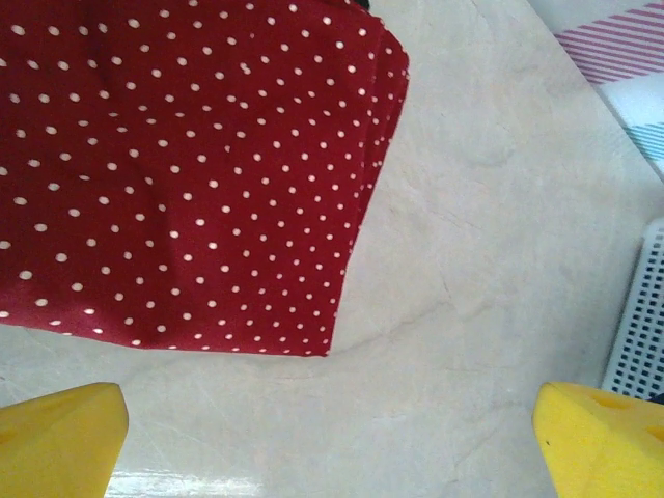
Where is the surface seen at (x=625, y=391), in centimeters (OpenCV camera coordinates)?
(36.9, 17.4, 49.7)

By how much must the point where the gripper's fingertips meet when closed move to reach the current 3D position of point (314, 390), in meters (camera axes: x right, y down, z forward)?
(-0.009, 0.064, 0.194)

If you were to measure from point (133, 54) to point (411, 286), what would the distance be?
0.787 ft

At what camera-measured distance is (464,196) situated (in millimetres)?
339

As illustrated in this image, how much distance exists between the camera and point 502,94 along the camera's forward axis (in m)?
0.347

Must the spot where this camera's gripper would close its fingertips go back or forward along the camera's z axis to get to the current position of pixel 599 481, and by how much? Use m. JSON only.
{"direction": "back", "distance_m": 0.019}

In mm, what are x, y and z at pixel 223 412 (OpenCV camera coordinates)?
(-64, 101, 252)

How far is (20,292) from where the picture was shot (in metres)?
0.148

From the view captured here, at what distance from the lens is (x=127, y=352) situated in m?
0.218

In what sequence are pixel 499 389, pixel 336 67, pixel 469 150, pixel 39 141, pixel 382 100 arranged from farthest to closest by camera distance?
pixel 499 389
pixel 469 150
pixel 382 100
pixel 336 67
pixel 39 141

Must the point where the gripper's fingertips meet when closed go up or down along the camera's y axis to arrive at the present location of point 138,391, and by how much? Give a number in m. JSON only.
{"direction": "down", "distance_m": 0.043}

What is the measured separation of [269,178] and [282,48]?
6.2 centimetres

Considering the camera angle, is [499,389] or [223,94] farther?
[499,389]

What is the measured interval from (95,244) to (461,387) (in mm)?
331

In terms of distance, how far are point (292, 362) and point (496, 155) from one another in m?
0.247

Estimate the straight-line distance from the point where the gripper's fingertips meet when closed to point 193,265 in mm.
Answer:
109

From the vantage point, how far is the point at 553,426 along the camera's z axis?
8.7 cm

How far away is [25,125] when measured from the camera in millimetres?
154

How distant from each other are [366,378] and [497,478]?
0.245m

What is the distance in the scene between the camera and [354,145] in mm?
215

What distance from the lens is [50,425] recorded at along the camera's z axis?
0.070m

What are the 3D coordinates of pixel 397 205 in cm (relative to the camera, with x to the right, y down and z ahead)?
(5.3, -3.3, 30.2)

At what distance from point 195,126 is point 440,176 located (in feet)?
0.678

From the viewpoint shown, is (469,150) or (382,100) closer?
(382,100)

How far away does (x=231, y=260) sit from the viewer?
0.617 feet

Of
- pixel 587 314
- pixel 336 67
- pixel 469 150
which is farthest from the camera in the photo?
pixel 587 314

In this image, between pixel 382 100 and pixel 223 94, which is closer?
pixel 223 94
